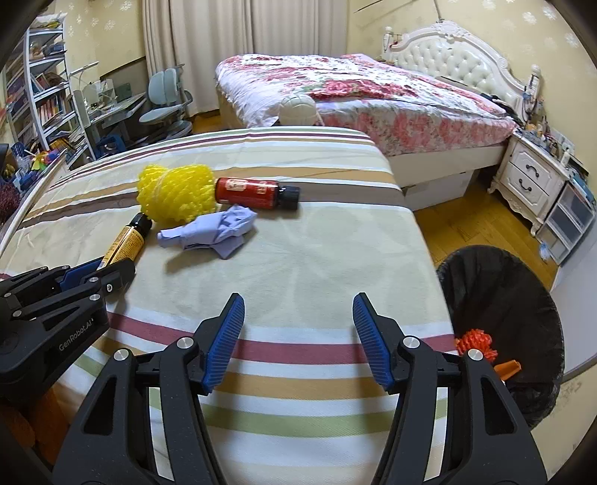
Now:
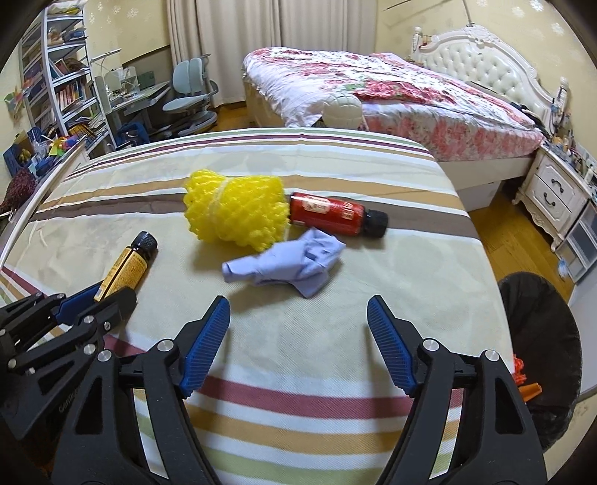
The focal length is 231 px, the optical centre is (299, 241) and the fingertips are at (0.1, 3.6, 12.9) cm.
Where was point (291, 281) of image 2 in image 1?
[211, 244]
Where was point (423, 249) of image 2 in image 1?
[340, 216]
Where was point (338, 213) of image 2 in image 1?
[253, 190]
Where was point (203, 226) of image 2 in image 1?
[150, 207]
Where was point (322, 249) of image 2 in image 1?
[236, 217]
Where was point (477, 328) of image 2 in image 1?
[398, 286]
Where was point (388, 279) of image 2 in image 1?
[298, 241]
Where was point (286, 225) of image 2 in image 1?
[213, 203]
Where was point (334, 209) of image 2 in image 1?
[250, 186]
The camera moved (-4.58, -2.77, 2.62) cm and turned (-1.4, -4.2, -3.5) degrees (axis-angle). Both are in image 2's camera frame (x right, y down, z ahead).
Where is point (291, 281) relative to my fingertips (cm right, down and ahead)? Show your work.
Same point in image 1: (211, 244)
Lens distortion: too large to triangulate
Depth ≈ 13.4 cm
Right of the camera = (x − centre x) × depth ÷ focal length = (291 − 299) × 13.4 ÷ 231 = -0.5 cm
Down from the camera = (y − centre y) × depth ÷ focal length = (281 − 241) × 13.4 ÷ 231 = 2.3 cm
Offset = (right, down, depth) − fingertips = (-0.5, 2.3, 13.4) − (0.1, 3.6, 12.9) = (-0.6, -1.3, 0.5) cm
Between the fingers? maybe
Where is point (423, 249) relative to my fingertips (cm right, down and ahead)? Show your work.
Same point in image 1: (340, 216)
Lens distortion: too large to triangulate
Depth ≈ 15.6 cm
Right of the camera ≈ 9.4 cm
Down from the camera ≈ 0.6 cm
Offset = (right, down, depth) − fingertips = (9.4, 0.6, 15.6) − (0.1, 3.6, 12.9) = (9.3, -3.0, 2.7) cm
Between the fingers? no
